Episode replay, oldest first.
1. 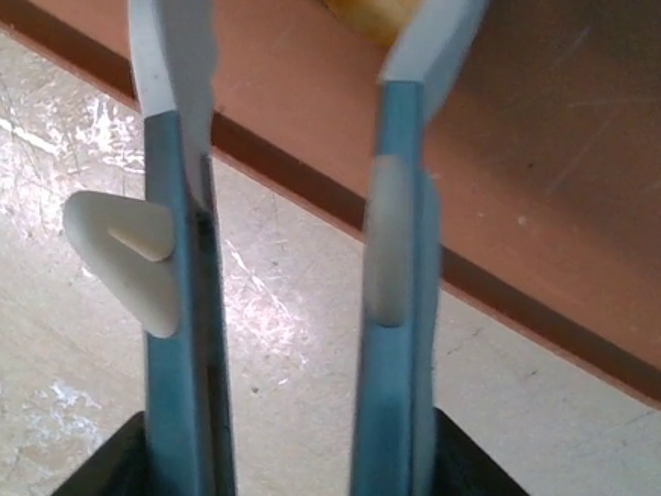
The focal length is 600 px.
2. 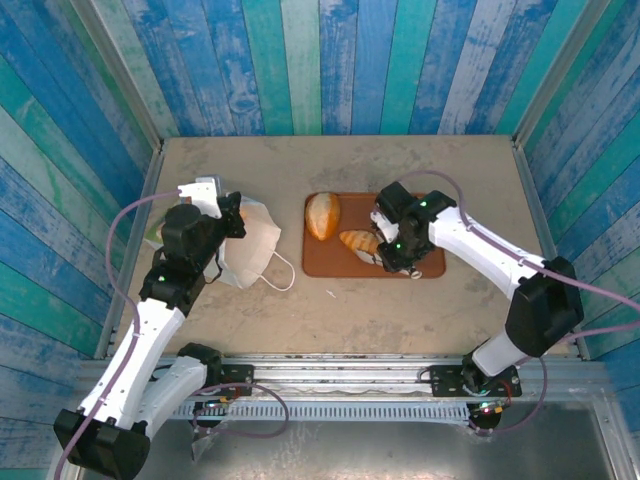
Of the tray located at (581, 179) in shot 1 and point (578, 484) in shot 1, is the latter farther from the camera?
yes
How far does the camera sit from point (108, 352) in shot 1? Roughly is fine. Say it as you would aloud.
twenty-one centimetres
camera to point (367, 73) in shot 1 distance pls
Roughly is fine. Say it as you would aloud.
seventeen centimetres
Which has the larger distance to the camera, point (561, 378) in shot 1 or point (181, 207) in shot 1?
point (561, 378) in shot 1
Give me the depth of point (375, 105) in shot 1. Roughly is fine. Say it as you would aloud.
eighteen centimetres
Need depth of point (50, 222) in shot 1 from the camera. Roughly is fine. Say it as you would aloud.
nineteen centimetres
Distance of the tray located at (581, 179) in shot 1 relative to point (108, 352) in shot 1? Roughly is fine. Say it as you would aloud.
seventeen centimetres
